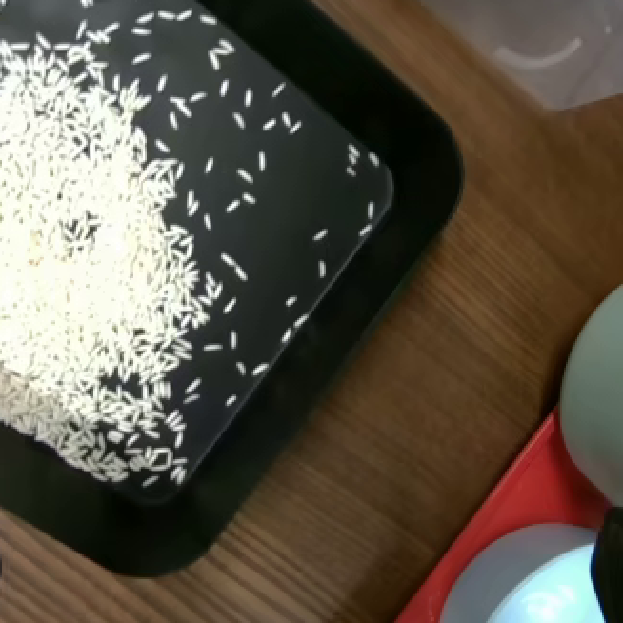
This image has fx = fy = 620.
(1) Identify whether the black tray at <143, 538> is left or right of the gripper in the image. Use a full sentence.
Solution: To bring the tool in line with the black tray at <143, 538>, nudge it left.
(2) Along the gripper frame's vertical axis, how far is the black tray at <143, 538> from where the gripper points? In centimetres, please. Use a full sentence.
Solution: The gripper's vertical error to the black tray at <143, 538>, expressed in its own frame, is 9.5 centimetres down.
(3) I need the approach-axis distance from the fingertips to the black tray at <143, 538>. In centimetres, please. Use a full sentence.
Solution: Along the tool axis, the black tray at <143, 538> sits beyond the tool tip by 9.3 centimetres.
